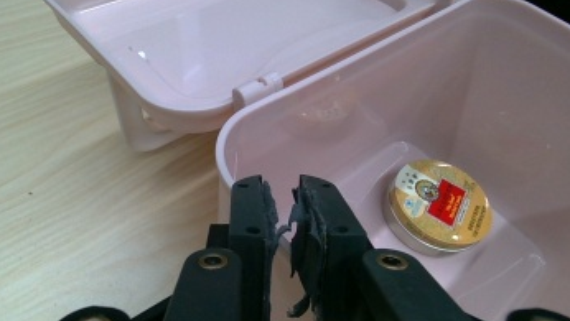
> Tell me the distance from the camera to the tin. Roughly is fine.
The estimated depth of the tin from the camera is 24 cm.
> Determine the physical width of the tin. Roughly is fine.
The tin has a width of 7 cm.
